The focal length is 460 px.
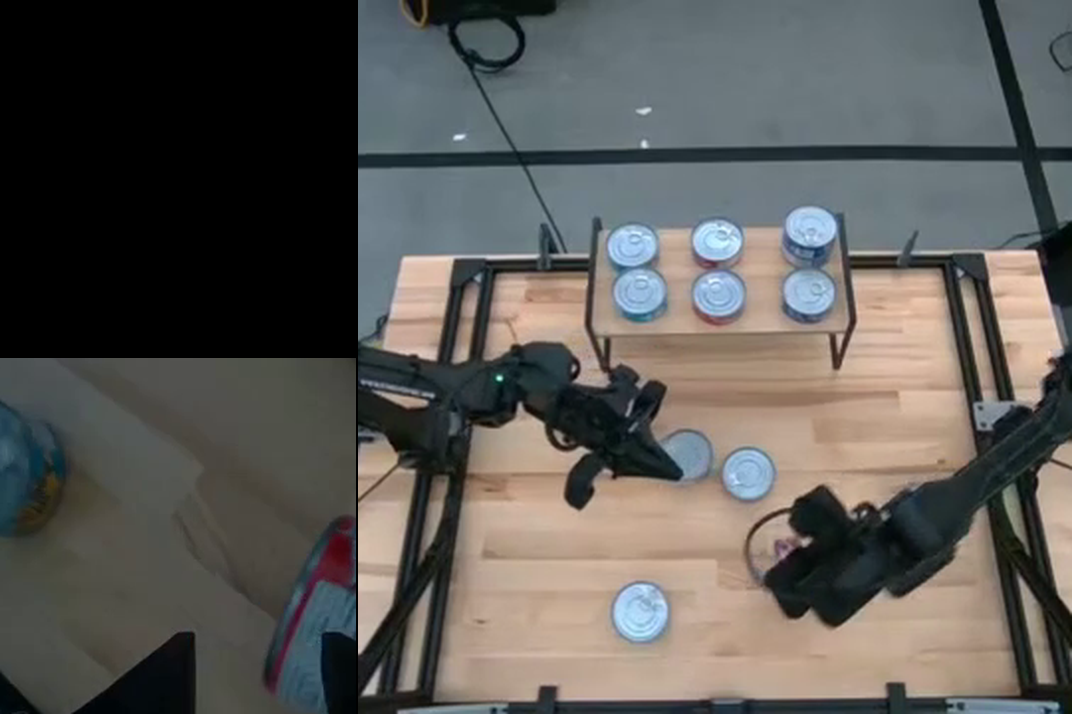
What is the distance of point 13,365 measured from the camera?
0.335 metres

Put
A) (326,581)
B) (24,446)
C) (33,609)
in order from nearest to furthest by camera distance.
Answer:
(326,581) < (24,446) < (33,609)

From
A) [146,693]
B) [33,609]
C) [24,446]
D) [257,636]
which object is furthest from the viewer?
[33,609]

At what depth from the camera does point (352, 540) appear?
0.528 feet

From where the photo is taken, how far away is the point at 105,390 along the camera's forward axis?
301mm

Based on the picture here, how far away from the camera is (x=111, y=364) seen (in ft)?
0.984

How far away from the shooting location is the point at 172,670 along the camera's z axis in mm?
78

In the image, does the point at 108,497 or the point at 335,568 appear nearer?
the point at 335,568

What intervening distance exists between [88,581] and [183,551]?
0.069 metres

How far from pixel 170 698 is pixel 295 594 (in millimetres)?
105

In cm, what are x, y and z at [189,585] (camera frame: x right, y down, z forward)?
(0.7, 2.9, 26.8)

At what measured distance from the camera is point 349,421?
234mm

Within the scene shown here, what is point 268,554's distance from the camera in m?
0.249

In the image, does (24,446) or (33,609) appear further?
(33,609)

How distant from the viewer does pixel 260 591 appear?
249 mm

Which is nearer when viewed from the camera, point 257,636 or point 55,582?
point 257,636

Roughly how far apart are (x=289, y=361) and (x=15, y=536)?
205 mm

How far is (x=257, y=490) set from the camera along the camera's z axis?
0.833 feet

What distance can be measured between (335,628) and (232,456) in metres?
0.134

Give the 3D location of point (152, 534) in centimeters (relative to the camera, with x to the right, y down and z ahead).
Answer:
(-1.5, 0.0, 28.1)

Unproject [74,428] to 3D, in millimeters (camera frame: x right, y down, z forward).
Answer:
(-66, -69, 310)

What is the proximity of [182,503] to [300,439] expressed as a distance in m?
0.076
